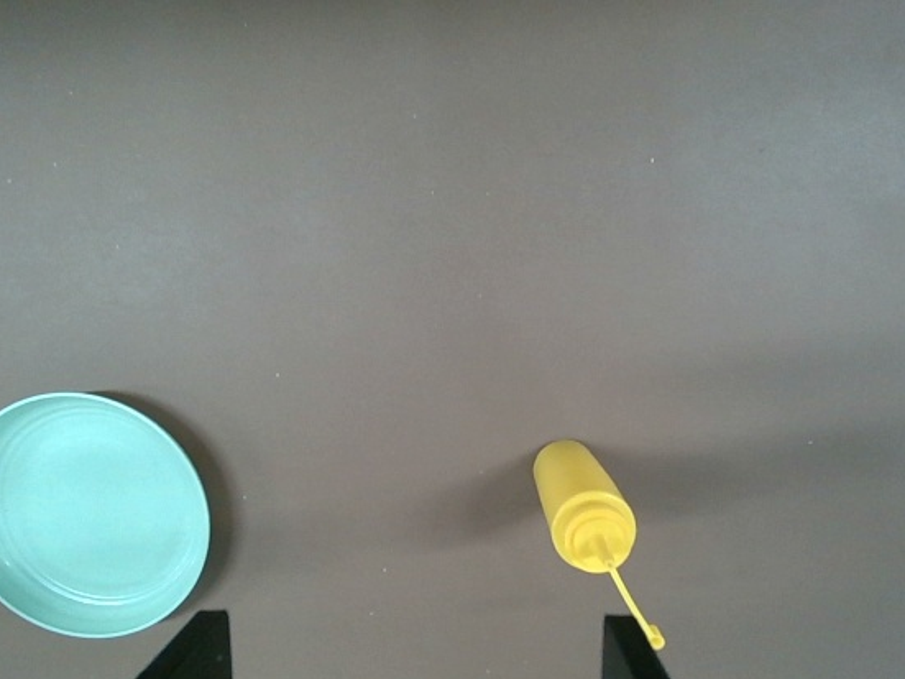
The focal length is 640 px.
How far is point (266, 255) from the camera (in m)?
0.468
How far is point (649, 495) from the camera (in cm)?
49.3
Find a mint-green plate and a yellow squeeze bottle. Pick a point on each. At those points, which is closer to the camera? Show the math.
Mint-green plate: pixel (78, 500), depth ≈ 50.1 cm
Yellow squeeze bottle: pixel (588, 517), depth ≈ 34.9 cm
Compare the depths: 34.9 < 50.1
Answer: yellow squeeze bottle
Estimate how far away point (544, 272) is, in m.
0.465
